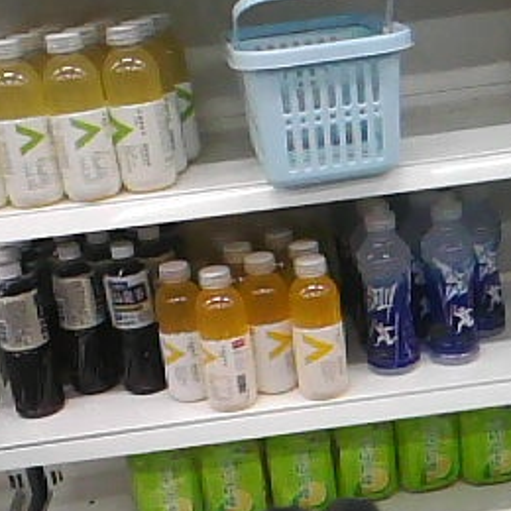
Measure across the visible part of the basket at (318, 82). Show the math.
True span ≈ 17.0 cm
Opposite edges: (243, 95), (399, 70)
Span in the image = √((399 − 243)² + (95 − 70)²) = 158 px
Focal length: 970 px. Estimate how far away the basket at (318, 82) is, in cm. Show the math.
Depth = focal length × true span ÷ span in the image = 970 × 17.0 ÷ 158 = 104.4 cm
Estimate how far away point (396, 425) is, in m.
1.438
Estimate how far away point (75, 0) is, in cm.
136.8
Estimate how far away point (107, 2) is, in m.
1.373
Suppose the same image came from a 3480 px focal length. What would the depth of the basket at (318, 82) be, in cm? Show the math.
Depth = focal length × true span ÷ span in the image = 3480 × 17.0 ÷ 158 = 374.4 cm
